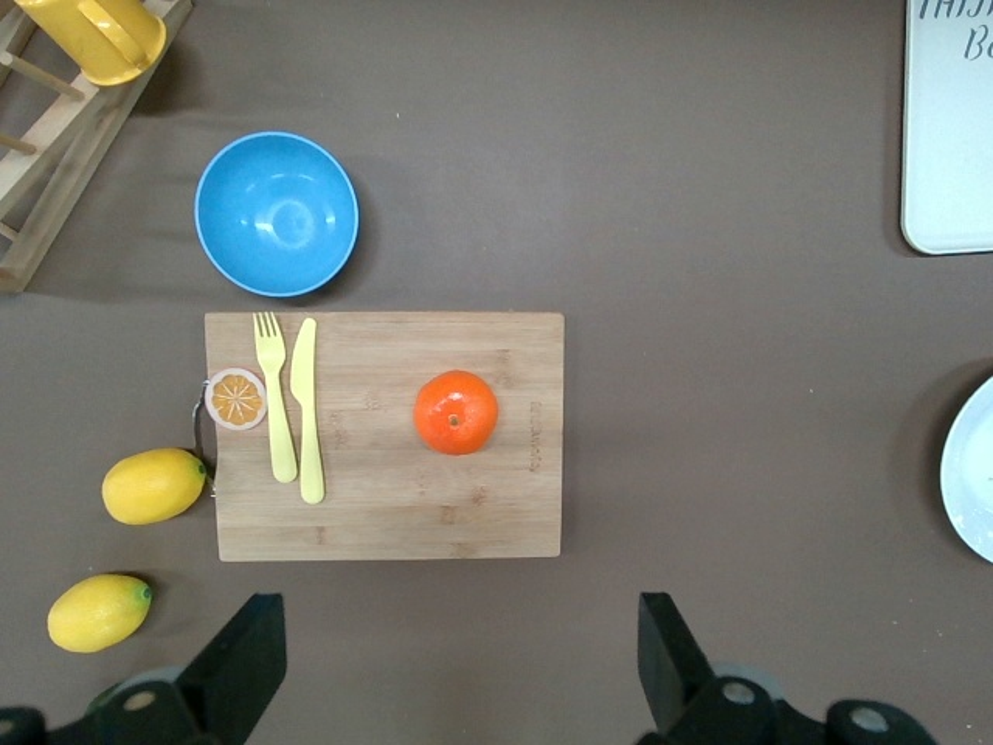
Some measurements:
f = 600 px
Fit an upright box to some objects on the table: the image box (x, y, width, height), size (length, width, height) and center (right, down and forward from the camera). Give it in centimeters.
yellow lemon: [102, 449, 104, 76]; [7.9, 6.1, 5.2]; [-30.6, 10.0, 55.0] cm
yellow lemon: [48, 574, 104, 79]; [7.1, 5.9, 5.9]; [-36.0, 21.7, 55.6] cm
blue bowl: [194, 132, 164, 164]; [13.2, 12.7, 5.1]; [-18.7, -13.6, 53.0] cm

